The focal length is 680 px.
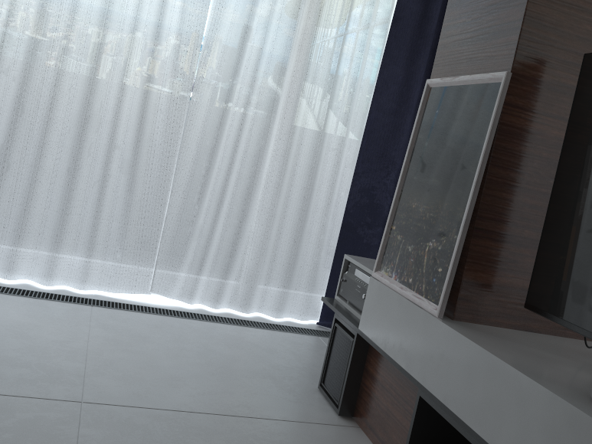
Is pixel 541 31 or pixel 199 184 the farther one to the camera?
pixel 199 184

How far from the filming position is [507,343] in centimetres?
174

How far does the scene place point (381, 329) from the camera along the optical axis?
2.17 m

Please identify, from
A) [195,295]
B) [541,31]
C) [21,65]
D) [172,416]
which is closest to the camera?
[541,31]

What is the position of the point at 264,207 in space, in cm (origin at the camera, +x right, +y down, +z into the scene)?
(-16, -7, 344)

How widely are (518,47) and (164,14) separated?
1.86 m

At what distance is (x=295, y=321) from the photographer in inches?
141

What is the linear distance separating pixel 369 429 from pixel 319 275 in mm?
1399

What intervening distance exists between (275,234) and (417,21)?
4.42 ft

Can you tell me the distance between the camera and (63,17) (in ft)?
10.1

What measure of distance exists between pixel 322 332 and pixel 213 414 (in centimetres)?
134

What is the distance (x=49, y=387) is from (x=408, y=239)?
119 cm

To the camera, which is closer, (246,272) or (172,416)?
(172,416)

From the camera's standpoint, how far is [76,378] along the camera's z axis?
2242 millimetres

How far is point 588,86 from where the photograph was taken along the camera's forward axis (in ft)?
5.63

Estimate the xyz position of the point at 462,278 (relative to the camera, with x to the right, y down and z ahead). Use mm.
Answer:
(464, 156, 1868)

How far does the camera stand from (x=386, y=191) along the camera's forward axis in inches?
139

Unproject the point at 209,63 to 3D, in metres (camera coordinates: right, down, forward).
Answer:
(-0.42, -0.76, 3.24)

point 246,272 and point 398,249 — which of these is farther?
point 246,272

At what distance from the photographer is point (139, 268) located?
10.9 ft

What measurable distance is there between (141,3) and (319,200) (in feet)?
4.25

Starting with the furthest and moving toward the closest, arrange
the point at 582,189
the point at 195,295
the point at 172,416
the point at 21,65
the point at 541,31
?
the point at 195,295 > the point at 21,65 > the point at 172,416 > the point at 541,31 > the point at 582,189

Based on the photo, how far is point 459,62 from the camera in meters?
2.10
